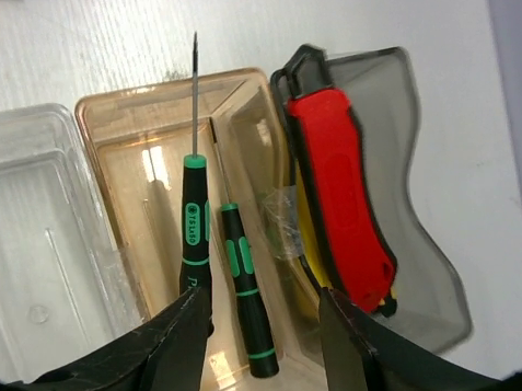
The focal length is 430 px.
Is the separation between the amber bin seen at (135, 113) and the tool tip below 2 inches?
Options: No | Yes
No
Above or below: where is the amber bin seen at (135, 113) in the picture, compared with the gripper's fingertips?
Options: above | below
above
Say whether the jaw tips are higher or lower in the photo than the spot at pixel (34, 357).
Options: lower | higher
higher
